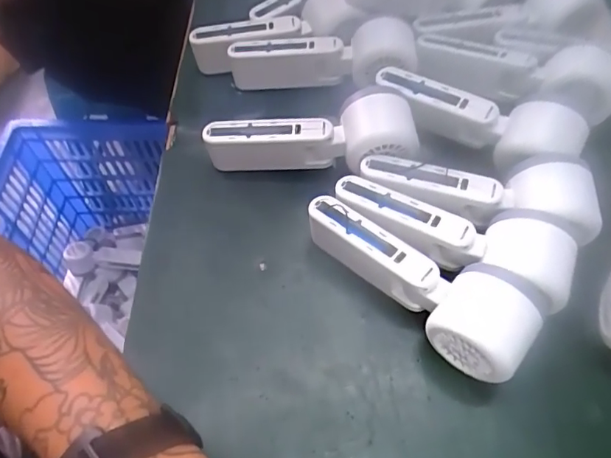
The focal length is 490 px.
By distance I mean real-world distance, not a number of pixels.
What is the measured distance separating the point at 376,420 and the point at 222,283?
0.141m

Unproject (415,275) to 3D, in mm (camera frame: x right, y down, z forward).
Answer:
(70, 30, 315)

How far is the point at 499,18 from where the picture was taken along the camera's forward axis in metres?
0.447

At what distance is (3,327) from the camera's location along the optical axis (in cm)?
26.5

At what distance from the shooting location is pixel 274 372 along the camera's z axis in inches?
13.02

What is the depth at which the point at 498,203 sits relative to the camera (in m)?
0.348

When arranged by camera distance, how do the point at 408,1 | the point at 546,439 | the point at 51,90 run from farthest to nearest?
the point at 51,90
the point at 408,1
the point at 546,439

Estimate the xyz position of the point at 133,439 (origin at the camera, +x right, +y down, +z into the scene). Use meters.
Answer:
(-0.081, 0.099, 0.233)

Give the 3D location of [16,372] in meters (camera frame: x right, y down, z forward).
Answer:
(-0.149, 0.074, 0.254)

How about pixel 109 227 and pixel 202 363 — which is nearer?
pixel 202 363

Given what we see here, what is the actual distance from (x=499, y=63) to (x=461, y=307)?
0.731ft

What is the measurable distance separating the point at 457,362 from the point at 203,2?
1.733 ft

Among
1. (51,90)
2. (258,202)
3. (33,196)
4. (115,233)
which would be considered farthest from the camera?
(115,233)

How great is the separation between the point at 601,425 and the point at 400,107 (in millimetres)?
255

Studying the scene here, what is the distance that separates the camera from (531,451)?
29.9 centimetres

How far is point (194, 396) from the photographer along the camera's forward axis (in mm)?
321

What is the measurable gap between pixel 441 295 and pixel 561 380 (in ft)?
0.309

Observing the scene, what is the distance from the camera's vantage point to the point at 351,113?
1.266ft

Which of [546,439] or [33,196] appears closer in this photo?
[546,439]

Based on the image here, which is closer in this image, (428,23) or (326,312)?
(326,312)

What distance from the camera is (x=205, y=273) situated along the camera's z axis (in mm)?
359

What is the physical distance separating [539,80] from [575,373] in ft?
0.753

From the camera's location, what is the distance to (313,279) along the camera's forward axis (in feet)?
1.209
